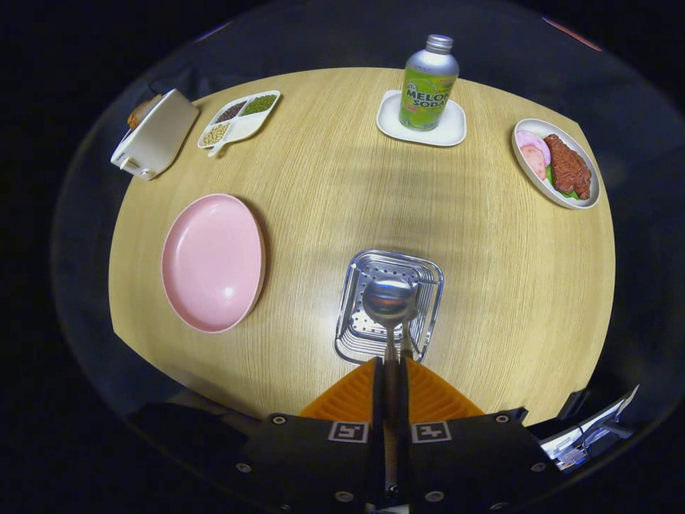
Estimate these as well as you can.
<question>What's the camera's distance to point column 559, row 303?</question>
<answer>Maybe 210 millimetres.</answer>
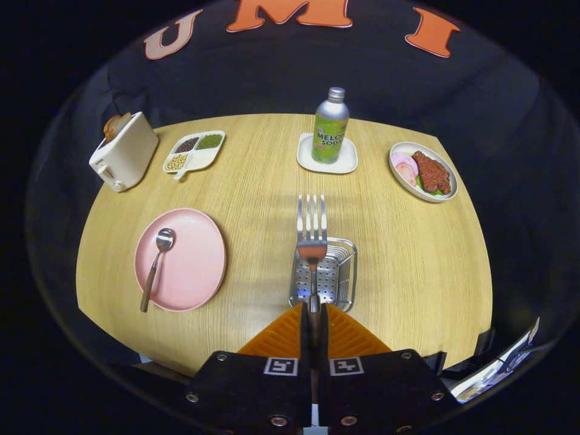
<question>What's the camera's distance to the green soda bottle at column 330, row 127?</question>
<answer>Maybe 302 millimetres.</answer>
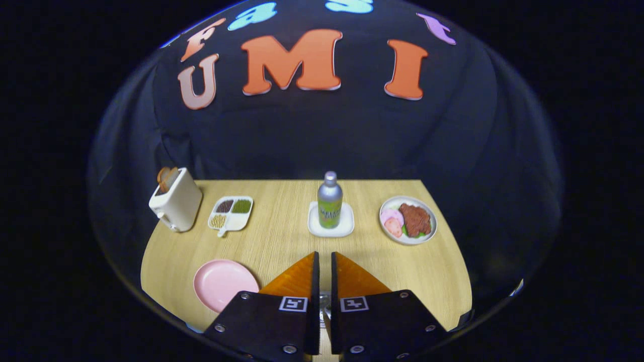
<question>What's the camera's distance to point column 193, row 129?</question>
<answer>Maybe 563 millimetres.</answer>
